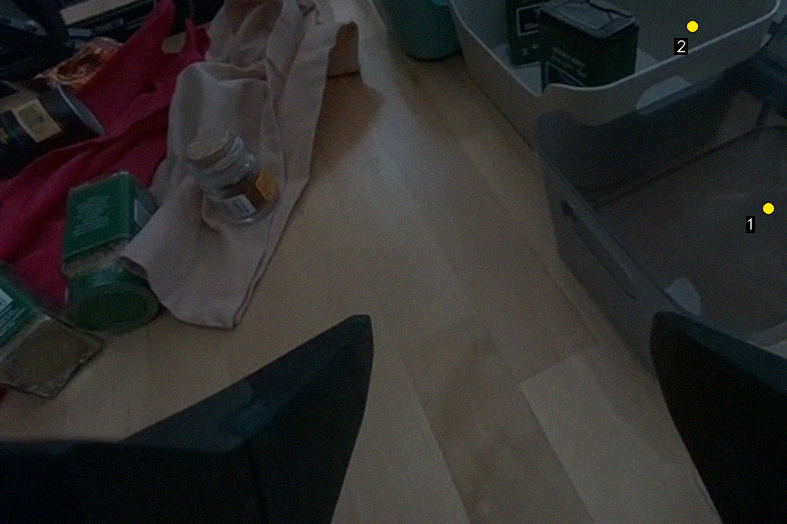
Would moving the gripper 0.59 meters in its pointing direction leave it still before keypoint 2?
No
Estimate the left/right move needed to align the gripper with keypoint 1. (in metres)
0.163 right
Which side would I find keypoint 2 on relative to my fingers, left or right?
right
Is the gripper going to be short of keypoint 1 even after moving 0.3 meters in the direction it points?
No
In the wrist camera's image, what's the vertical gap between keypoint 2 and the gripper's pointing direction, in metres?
0.083 up
